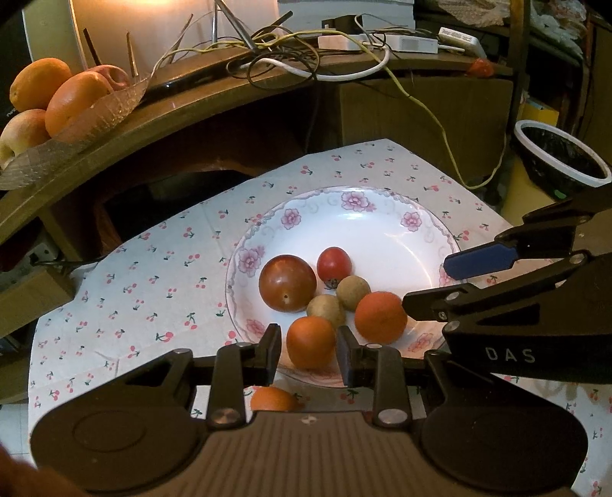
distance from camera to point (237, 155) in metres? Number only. 0.360
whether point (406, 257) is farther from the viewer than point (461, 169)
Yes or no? No.
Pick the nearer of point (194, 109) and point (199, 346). point (199, 346)
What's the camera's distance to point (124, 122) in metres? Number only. 0.249
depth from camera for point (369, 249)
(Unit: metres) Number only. 0.245
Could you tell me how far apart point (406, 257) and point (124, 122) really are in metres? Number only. 0.337
